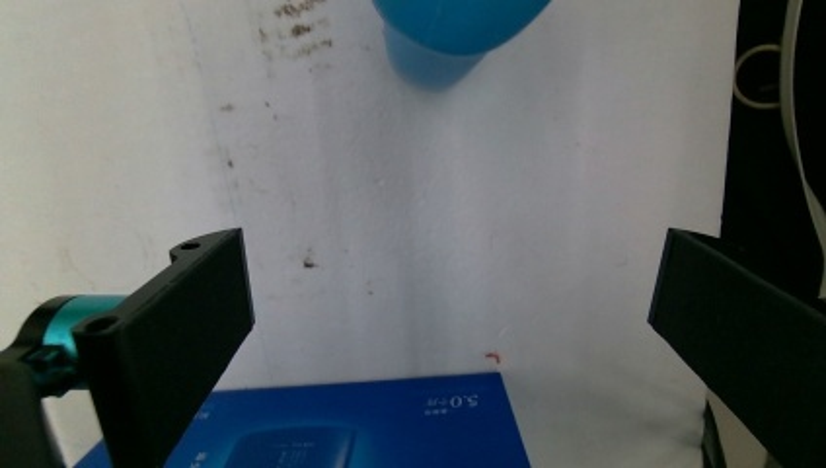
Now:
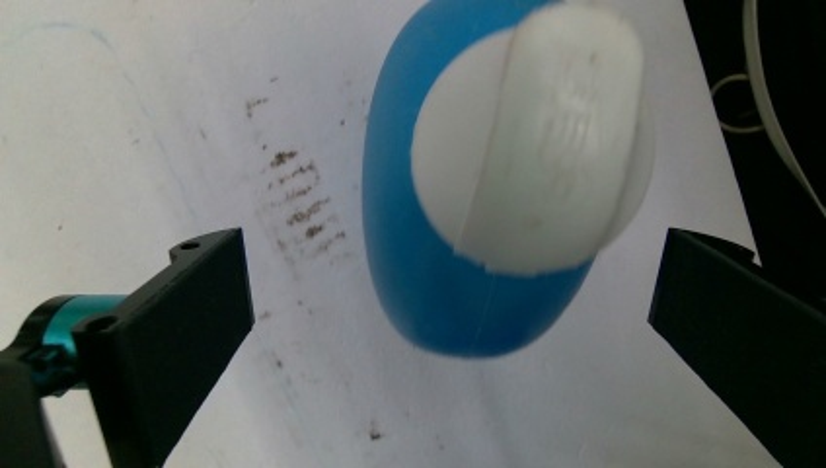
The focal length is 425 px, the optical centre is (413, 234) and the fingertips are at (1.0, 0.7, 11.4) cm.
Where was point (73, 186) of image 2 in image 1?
out of view
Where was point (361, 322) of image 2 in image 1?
[324, 143]
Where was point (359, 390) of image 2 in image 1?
[304, 214]
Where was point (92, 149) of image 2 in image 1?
out of view
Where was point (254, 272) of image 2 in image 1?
[228, 57]
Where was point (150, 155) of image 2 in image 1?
out of view
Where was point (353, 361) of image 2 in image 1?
[305, 182]
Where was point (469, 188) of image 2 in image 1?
out of view
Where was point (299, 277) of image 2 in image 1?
[272, 76]
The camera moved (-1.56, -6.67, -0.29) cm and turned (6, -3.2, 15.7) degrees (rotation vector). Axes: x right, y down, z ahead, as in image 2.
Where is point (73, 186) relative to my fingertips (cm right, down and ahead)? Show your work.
Same point in image 1: out of view, so can't triangulate
Estimated depth ~ 24.5 cm
Right of the camera ~ -19.9 cm
Down from the camera ~ -2.8 cm
Offset = (right, down, depth) - fingertips = (-19.9, -2.8, 24.5) - (1.0, 0.7, 11.4) = (-20.9, -3.5, 13.1) cm
If I closed now, would that point be between the fingertips? no
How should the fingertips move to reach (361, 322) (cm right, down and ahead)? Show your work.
Same point in image 1: (324, 143)
Lens distortion: small
Corrected for the turn = (324, 143) rotated by (-6, 3.2, -15.7) degrees = (335, 212)
Disparity in y = 212 - 322 = -110 px
Pixels from centre = 212 - 234 = -22 px
Depth = (focal length * move down - pixels from centre * move ahead) / disparity = (425 * (-6.67) - (-22) * (-0.29)) / (-110) = (-2834.75 - 6.38) / (-110) = -2841.13 / (-110) = 25.8 cm
Right of the camera = (x - centre x) * depth / focal length = (361 - 413) * 25.8 / 425 = -3.2 cm
Down from the camera = (y - centre y) * depth / focal length = (322 - 234) * 25.8 / 425 = 5.3 cm
Offset = (right, down, depth) - fingertips = (-3.2, 5.3, 25.8) - (1.0, 0.7, 11.4) = (-4.2, 4.6, 14.4) cm
If I closed now, would that point be between the fingertips? no
